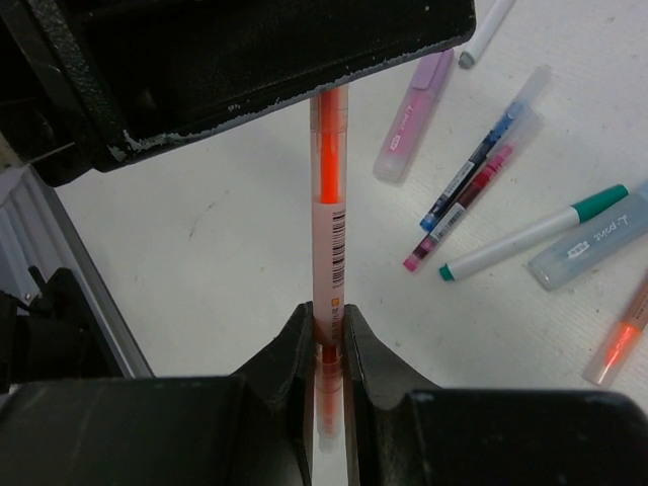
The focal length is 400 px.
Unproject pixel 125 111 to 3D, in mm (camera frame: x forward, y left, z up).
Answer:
(69, 36, 24)

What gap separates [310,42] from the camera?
0.08 m

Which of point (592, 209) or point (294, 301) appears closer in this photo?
point (592, 209)

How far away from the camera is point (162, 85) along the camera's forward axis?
0.07 m

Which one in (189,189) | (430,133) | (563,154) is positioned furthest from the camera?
(189,189)

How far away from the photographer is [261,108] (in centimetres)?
7.8

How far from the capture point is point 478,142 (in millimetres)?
293

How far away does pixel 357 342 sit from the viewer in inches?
4.10

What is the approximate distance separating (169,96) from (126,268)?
40.6 cm

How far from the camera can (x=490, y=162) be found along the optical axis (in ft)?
0.91

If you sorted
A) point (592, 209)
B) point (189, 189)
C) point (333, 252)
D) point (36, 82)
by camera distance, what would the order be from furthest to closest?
1. point (189, 189)
2. point (592, 209)
3. point (333, 252)
4. point (36, 82)

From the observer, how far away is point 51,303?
443mm

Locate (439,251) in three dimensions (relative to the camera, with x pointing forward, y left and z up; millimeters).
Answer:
(286, -77, -2)

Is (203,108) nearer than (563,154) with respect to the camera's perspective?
Yes

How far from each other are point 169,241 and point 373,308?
0.760ft

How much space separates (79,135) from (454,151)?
10.83 inches

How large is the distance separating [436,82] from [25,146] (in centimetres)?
30.0

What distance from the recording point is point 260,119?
1.293 feet

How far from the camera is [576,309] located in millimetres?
242

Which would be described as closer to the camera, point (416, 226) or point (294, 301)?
point (416, 226)

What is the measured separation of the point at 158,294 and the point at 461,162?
12.15 inches

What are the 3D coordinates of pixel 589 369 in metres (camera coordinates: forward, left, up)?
(0.231, -0.151, -0.070)

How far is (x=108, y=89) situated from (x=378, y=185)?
0.871ft
